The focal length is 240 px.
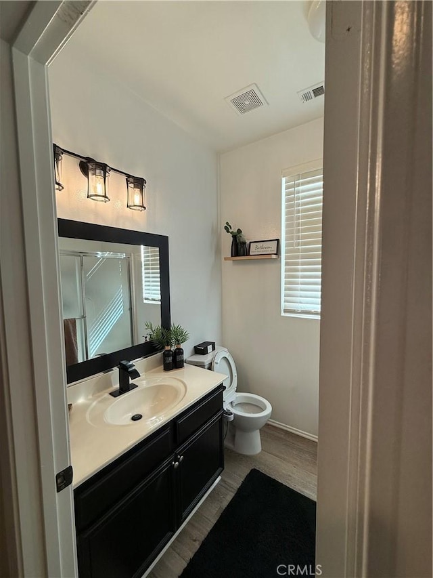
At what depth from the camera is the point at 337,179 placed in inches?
12.5

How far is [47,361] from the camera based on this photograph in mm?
668

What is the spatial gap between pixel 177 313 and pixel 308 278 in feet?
3.87

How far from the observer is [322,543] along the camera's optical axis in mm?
357

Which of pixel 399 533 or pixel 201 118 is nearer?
pixel 399 533

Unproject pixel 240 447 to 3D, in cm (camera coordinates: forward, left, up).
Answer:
(201, -20, -134)

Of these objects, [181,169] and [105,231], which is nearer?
[105,231]

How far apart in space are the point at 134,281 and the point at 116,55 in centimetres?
132

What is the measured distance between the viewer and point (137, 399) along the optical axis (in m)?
1.45

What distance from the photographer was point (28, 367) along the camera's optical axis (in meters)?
0.63

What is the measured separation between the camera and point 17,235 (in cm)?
61

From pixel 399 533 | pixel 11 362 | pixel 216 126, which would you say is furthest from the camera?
pixel 216 126

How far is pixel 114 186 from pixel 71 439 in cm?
140

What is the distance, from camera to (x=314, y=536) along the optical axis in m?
1.44

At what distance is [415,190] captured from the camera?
261 millimetres

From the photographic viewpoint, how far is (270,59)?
4.51ft

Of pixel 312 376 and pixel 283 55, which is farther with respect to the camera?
pixel 312 376

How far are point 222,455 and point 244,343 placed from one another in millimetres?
1005

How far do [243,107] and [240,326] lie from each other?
1.87 meters

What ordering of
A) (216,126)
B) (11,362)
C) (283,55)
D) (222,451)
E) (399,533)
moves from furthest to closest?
(216,126)
(222,451)
(283,55)
(11,362)
(399,533)

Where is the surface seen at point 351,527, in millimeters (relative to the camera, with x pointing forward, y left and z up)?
(321, -183, -323)

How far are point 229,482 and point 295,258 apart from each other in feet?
6.04

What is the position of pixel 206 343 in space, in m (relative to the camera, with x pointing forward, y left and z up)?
(2.21, 0.10, -0.50)
